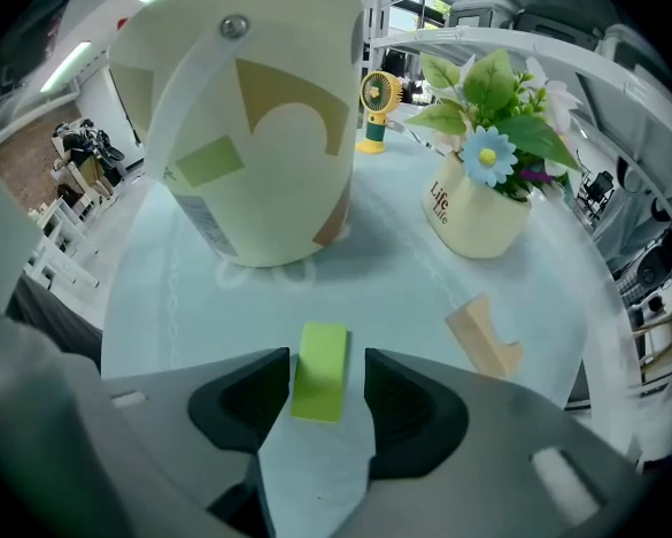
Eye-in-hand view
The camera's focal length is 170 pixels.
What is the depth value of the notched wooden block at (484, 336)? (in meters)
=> 0.096
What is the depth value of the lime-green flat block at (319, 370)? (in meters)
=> 0.102
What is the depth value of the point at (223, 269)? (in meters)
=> 0.149
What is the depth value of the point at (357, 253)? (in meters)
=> 0.165
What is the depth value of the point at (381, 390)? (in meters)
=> 0.079
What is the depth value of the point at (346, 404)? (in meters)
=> 0.099
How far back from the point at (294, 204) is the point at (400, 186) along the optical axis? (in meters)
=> 0.126
